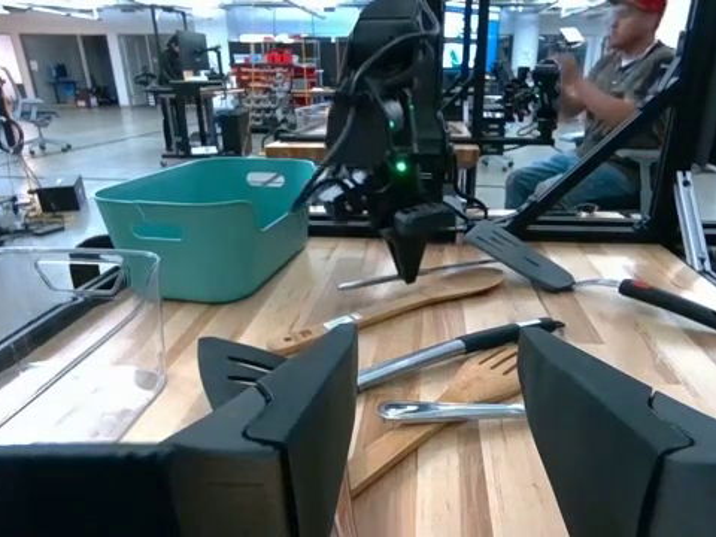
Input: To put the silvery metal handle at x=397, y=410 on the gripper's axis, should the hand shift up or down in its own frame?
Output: down
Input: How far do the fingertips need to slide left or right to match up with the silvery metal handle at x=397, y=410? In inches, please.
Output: 0.5 to the left
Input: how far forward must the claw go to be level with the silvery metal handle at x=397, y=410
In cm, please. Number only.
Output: 20.1
